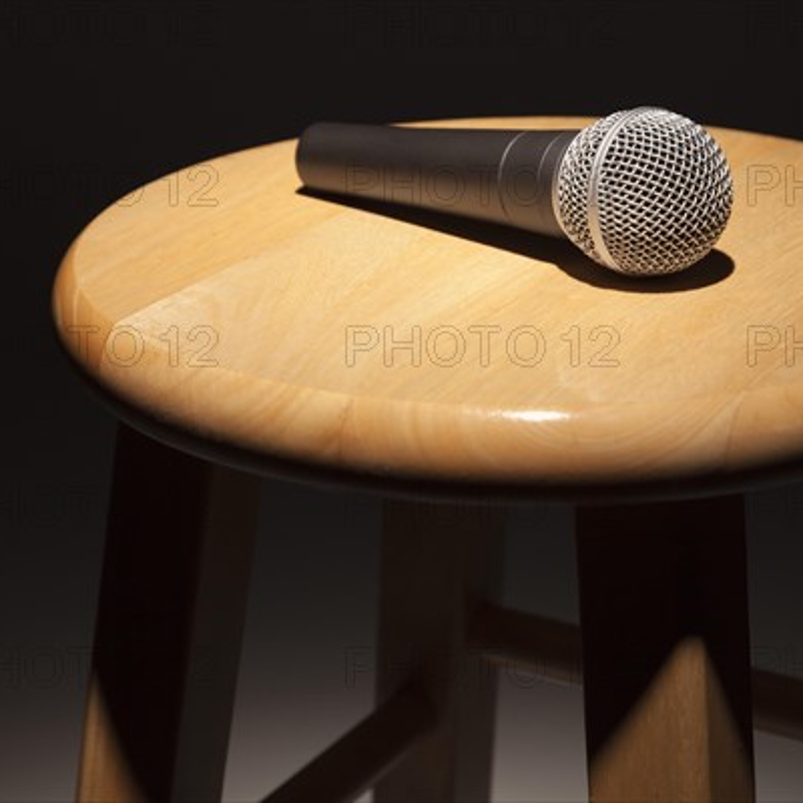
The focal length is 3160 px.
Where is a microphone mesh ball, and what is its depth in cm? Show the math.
Location: (643, 191)
Opposite edges: (555, 187), (733, 197)
Size in the image = sqrt((733 - 555)**2 + (197 - 187)**2) = 178 px
Real size ~ 5.3 cm
Depth = focal length * real size / size in the image = 3160 * 5.3 / 178 = 94.1 cm
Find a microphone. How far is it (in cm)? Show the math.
Location: (545, 179)
Opposite edges: (296, 155), (729, 199)
Size in the image = sqrt((729 - 296)**2 + (199 - 155)**2) = 435 px
Real size ~ 13.0 cm
Depth = focal length * real size / size in the image = 3160 * 13.0 / 435 = 94.4 cm
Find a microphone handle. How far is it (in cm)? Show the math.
Location: (440, 169)
Opposite edges: (296, 153), (553, 181)
Size in the image = sqrt((553 - 296)**2 + (181 - 153)**2) = 259 px
Real size ~ 8.2 cm
Depth = focal length * real size / size in the image = 3160 * 8.2 / 259 = 100.0 cm
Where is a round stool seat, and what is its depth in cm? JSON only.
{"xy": [537, 328], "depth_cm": 91.0}
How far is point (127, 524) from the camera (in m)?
0.959
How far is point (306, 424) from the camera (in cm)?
85.4
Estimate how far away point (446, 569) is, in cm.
120.1
